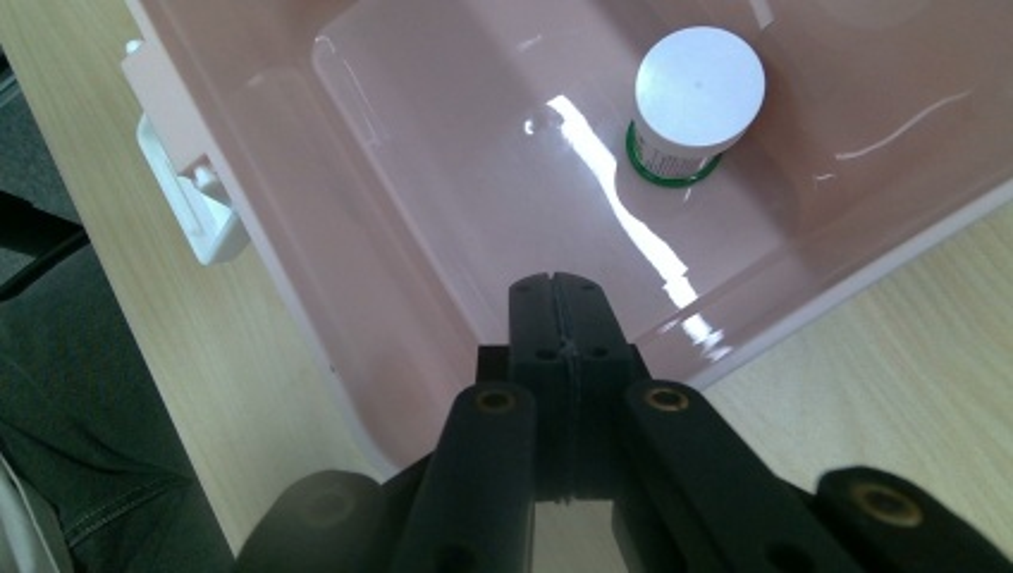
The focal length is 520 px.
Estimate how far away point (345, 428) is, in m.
0.232
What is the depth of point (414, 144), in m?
0.236
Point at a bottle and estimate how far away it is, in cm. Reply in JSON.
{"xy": [696, 91], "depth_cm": 16.5}
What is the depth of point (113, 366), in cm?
33.5
